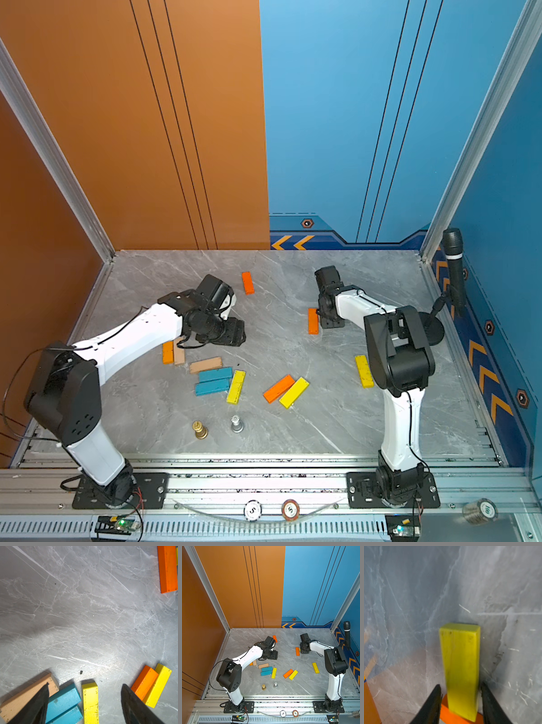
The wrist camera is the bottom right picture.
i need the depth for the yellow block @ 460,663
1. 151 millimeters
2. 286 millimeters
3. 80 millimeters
3
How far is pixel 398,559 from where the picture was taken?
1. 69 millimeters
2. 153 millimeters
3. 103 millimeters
3
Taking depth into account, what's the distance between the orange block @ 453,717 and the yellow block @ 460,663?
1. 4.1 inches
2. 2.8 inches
2
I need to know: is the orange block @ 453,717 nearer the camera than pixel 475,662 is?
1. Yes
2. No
2
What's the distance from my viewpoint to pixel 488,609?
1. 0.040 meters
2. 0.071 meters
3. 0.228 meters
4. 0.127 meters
2
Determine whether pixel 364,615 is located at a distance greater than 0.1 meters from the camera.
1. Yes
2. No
1
